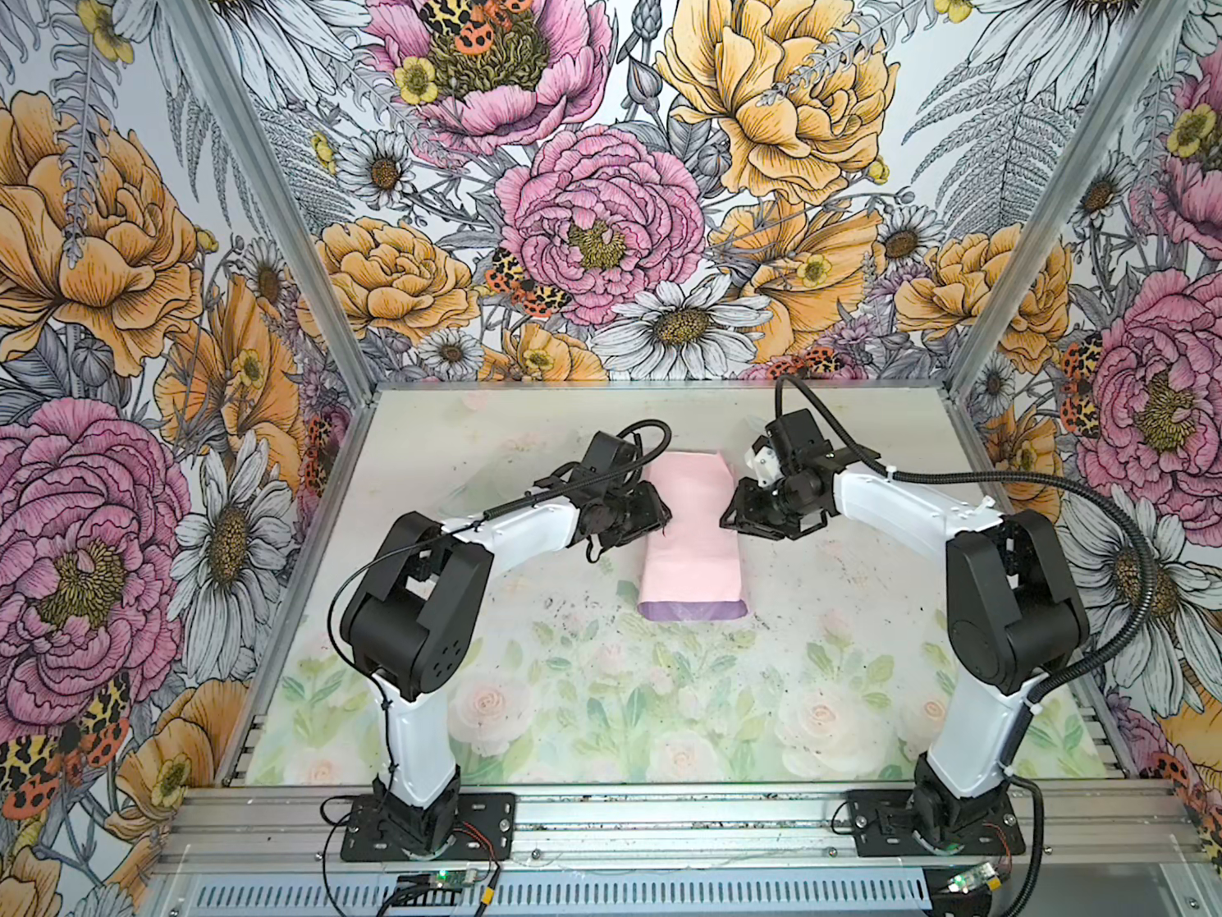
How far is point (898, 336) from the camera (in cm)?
121.0
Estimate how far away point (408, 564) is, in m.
0.524
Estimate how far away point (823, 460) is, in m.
0.717
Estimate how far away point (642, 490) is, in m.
0.877
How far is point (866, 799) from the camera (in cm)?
76.5
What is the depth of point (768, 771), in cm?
79.9
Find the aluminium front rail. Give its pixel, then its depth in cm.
(1144, 864), 74.8 cm
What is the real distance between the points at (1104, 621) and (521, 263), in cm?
105.9
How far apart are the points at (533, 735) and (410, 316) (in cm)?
76.3
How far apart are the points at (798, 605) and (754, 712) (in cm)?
17.9
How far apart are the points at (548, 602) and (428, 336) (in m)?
0.580
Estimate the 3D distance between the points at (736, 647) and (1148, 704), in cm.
53.9
